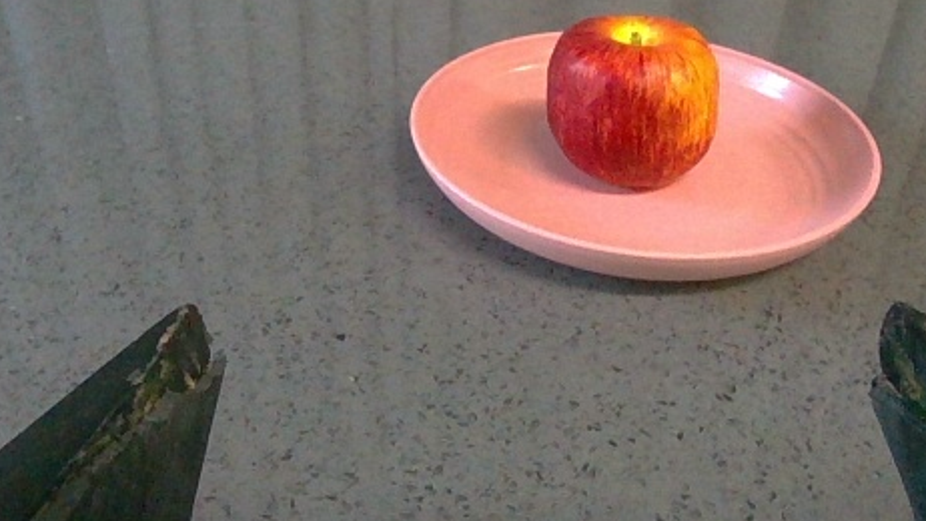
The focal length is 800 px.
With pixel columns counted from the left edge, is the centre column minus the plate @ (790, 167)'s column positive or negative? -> negative
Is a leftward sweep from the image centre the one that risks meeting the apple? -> no
